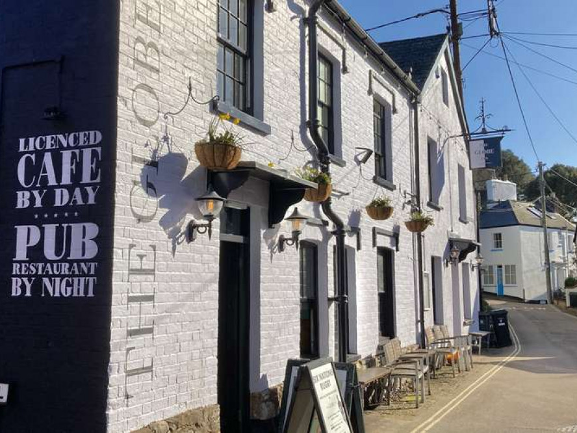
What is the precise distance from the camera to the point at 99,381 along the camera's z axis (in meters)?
4.80

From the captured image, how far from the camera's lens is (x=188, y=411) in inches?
226

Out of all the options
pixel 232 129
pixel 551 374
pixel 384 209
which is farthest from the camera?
pixel 551 374

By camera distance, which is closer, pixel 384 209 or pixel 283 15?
pixel 283 15

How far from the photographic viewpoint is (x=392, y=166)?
12.7 meters

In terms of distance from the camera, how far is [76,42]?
209 inches

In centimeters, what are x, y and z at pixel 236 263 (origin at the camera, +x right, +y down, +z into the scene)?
(-65, 59, 729)

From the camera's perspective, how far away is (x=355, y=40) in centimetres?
1087

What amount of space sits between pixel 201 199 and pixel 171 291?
0.96m

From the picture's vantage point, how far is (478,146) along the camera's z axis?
19847 mm

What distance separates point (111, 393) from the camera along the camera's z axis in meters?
4.81

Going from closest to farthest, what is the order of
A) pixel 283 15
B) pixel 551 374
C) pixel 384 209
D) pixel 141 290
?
pixel 141 290 < pixel 283 15 < pixel 384 209 < pixel 551 374

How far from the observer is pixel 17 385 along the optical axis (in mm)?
5019

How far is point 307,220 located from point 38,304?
13.6 ft

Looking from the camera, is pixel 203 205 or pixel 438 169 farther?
pixel 438 169

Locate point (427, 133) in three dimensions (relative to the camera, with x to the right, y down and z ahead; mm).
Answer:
(3698, -2209, 15640)

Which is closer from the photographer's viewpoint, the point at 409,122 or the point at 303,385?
the point at 303,385

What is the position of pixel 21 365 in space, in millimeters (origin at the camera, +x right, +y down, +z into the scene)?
(-2323, 1294, 5024)

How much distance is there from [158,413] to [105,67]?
3.19 meters

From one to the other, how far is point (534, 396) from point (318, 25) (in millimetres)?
7596

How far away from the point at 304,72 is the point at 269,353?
13.7 ft

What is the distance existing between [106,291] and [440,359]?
10.9m

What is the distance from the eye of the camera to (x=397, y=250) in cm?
1254
